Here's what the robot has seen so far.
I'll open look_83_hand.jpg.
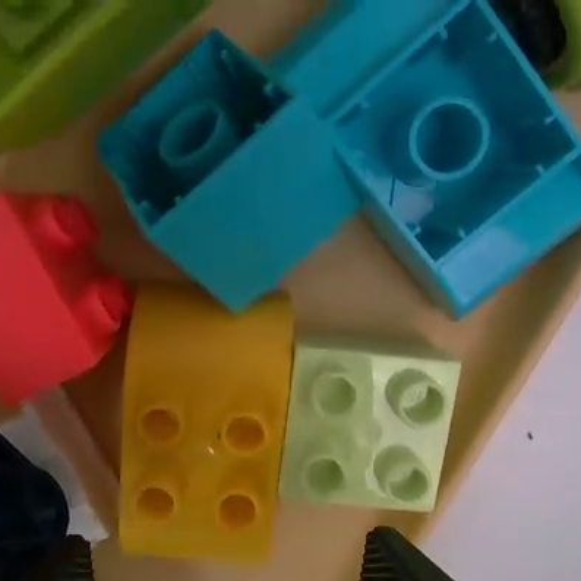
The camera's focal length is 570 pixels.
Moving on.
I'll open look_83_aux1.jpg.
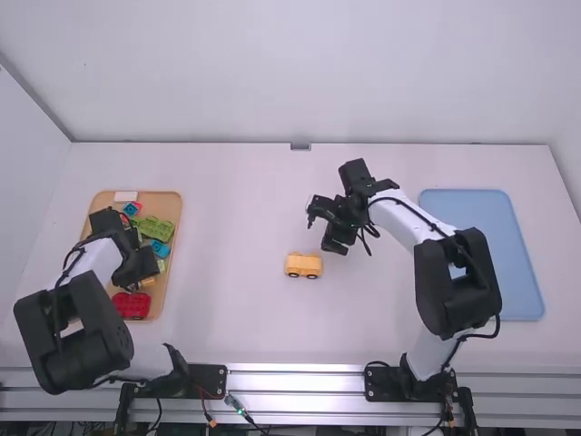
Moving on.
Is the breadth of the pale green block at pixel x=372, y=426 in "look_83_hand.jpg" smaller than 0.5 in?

no

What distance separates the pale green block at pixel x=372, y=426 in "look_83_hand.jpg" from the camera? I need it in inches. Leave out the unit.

4.4

